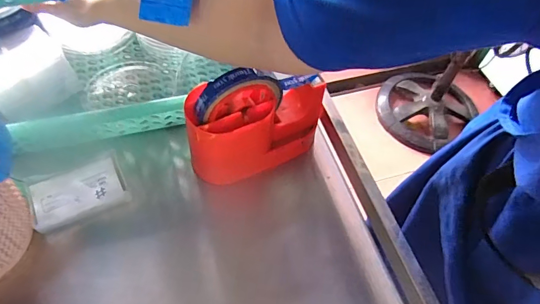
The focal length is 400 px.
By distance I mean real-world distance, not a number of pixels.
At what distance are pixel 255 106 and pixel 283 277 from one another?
18.6cm

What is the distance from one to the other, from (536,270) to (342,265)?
18.3 cm

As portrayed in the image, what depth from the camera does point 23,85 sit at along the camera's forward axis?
441mm

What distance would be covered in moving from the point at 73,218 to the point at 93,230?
0.02 m

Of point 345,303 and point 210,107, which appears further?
point 345,303

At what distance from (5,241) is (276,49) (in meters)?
0.31

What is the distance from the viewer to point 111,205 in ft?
1.37

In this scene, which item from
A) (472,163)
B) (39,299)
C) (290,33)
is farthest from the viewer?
(472,163)

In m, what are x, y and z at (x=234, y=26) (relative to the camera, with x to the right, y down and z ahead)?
(-0.027, -0.094, 0.299)

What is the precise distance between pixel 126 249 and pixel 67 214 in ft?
0.23

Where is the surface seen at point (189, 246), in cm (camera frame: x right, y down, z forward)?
(-8.7, 10.2, 42.5)

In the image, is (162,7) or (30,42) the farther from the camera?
(30,42)

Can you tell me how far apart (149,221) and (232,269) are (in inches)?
4.08

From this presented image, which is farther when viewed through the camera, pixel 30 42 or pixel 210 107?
pixel 30 42

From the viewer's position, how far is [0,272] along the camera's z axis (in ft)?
1.20

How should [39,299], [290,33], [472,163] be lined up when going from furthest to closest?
1. [472,163]
2. [39,299]
3. [290,33]

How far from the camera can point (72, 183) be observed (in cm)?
42.6

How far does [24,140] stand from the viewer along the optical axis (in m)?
0.43

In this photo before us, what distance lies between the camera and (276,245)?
1.449ft

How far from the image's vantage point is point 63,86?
46.8cm

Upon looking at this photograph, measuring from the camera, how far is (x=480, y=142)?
0.44 m

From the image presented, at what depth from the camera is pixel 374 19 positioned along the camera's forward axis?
0.737 feet

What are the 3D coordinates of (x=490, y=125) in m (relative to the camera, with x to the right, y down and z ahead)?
(0.245, -0.030, 0.452)
